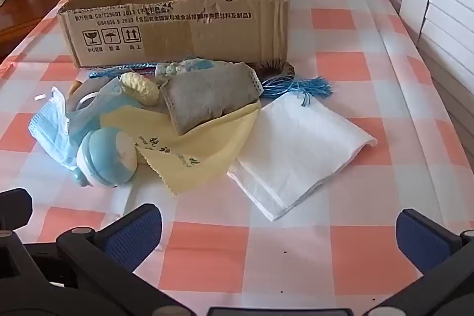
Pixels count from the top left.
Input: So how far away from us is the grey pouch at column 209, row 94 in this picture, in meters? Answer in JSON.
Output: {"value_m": 0.316}
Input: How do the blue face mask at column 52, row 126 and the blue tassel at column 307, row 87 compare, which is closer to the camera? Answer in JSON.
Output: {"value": "blue face mask"}
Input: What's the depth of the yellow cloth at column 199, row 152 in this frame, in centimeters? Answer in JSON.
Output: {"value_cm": 28.9}
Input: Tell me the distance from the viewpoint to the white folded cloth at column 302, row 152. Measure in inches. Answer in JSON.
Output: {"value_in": 11.2}
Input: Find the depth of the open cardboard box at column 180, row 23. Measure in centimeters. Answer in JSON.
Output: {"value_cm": 34.3}
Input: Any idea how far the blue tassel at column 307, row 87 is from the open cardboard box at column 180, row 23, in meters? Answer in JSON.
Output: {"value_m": 0.140}
